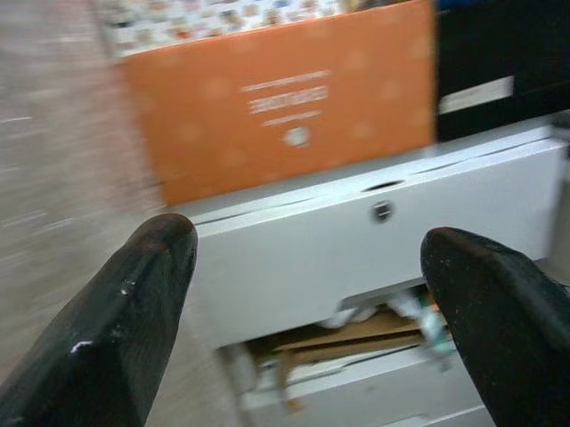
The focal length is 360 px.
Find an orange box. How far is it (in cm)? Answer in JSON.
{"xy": [242, 110], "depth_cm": 32.2}
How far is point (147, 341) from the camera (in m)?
0.069
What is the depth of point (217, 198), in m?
0.368
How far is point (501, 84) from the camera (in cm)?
35.5
